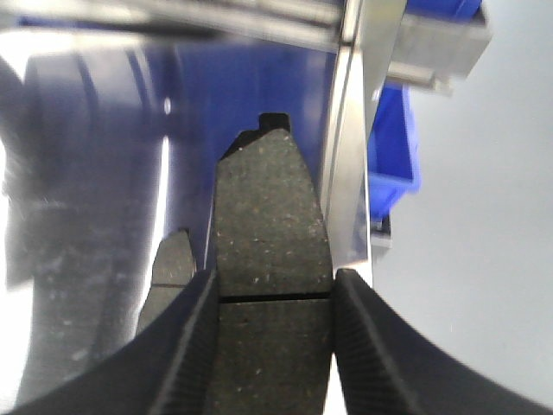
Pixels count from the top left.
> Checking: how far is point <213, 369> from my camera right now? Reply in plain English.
From the viewpoint of this photo, point <213, 369> is 4.4 inches away.
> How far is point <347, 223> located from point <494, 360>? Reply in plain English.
Going straight from point <347, 223> to point <494, 360> covers 39.3 inches.
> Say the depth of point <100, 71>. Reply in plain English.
As far as I can tell, point <100, 71> is 19.3 inches from the camera.
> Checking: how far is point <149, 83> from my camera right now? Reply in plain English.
The z-distance from the camera to point <149, 83> is 19.0 inches.
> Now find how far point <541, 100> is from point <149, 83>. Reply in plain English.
Point <541, 100> lies at a distance from point <149, 83> of about 67.9 inches.
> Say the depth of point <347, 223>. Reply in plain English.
Point <347, 223> lies at roughly 15.0 inches from the camera.
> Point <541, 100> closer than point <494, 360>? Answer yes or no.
No.
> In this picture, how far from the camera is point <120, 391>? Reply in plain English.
From the viewpoint of this photo, point <120, 391> is 2.7 inches away.
